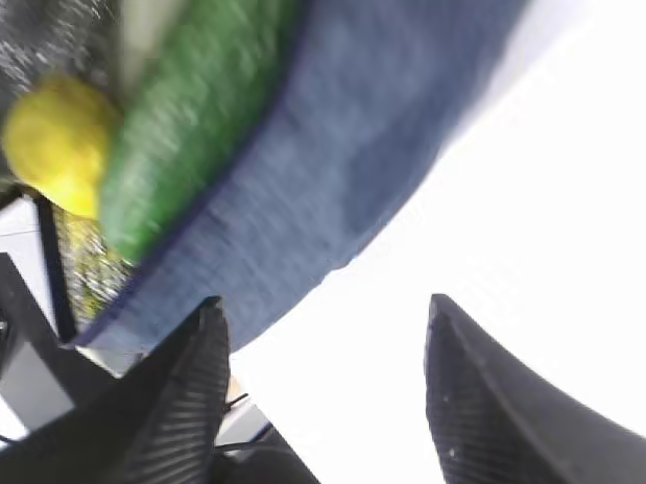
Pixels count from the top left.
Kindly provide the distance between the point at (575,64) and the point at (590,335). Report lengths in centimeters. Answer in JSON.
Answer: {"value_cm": 11.3}
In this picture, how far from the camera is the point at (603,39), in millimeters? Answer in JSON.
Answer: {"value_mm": 206}
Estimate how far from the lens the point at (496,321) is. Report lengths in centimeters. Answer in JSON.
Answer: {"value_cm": 24.1}
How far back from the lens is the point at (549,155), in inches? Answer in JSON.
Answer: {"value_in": 8.7}
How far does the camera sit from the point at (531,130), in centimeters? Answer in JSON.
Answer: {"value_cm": 22.7}
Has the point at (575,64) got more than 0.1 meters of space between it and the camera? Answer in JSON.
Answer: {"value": true}
